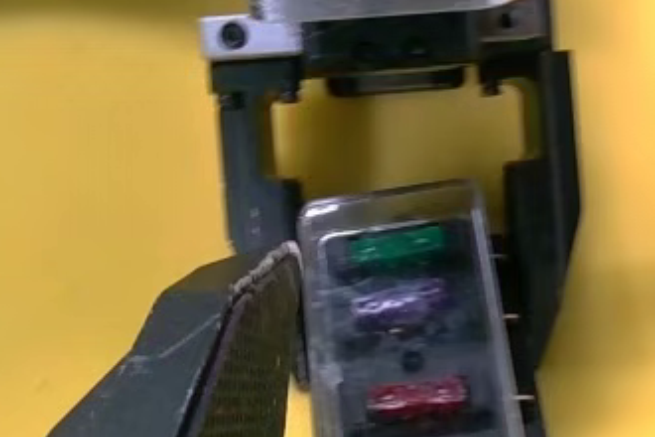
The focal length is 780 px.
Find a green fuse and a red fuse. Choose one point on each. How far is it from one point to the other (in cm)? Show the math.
Green fuse: at (413, 245), depth: about 15.7 cm
Red fuse: at (435, 396), depth: about 14.4 cm
Offset in the image plane: about 2.7 cm
Depth offset = 15.7 - 14.4 = 1.3 cm
Total distance = sqrt(offset in the image plane^2 + depth offset^2) = sqrt(2.7^2 + 1.3^2) = 3.0 cm
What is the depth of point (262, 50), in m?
0.16
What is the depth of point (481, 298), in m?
0.15
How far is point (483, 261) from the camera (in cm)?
15.5
